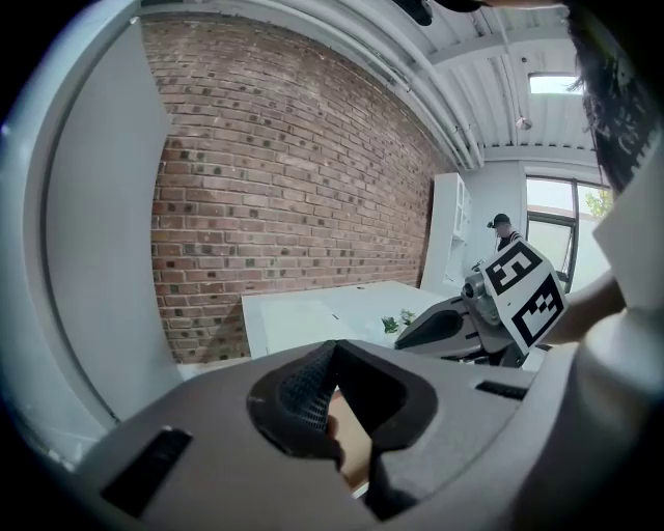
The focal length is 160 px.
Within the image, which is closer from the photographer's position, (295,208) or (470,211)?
(295,208)

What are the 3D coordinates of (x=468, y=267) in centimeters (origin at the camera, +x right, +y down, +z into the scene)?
(231.7, 4.8, 221.7)

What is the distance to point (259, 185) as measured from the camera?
2.207 ft

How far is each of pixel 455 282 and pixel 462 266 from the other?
2.278 feet

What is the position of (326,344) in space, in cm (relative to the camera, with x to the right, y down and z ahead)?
(-0.5, 5.7, 10.3)

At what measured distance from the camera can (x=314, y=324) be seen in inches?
18.34

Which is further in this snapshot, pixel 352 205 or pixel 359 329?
pixel 352 205

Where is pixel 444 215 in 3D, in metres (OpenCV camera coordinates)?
(1.226, -0.544, 1.486)

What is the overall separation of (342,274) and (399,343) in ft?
2.950

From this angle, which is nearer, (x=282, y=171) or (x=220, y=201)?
(x=220, y=201)

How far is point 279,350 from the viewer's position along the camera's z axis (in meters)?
0.325

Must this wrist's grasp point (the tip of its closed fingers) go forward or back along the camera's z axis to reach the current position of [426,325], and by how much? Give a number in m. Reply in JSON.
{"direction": "forward", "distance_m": 0.073}

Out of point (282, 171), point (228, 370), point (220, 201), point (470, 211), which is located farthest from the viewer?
point (470, 211)

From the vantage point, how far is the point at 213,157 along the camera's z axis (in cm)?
51.8

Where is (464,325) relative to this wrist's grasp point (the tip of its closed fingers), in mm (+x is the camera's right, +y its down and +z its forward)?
(138, 15, 29)

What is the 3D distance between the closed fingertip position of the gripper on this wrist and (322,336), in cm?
33.1

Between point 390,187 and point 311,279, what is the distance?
99.3 centimetres

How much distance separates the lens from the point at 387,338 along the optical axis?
1.588 feet

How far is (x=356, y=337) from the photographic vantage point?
424 mm

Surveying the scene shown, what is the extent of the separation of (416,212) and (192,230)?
71.60 inches

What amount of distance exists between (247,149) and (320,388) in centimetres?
90.1

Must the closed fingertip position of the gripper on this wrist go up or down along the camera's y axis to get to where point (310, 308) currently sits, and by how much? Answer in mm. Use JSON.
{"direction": "down", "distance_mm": 112}

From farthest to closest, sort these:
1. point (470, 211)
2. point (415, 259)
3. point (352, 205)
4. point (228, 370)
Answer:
point (470, 211) → point (415, 259) → point (352, 205) → point (228, 370)

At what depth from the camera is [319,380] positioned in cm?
8.2

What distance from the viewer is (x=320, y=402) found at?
0.079 metres

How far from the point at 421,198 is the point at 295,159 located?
1432 mm

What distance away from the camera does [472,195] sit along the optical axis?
7.032 feet
